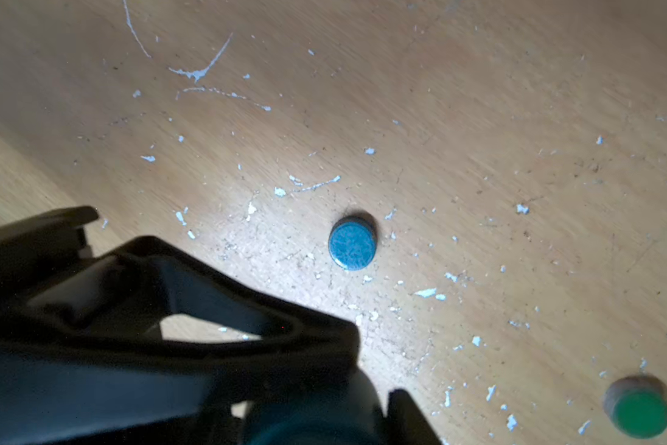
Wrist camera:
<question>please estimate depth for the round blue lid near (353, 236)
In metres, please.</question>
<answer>The range from the camera to the round blue lid near (353, 236) is 0.277 metres.</answer>
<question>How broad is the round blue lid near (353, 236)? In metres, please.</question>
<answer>The real-world width of the round blue lid near (353, 236) is close to 0.031 metres.</answer>
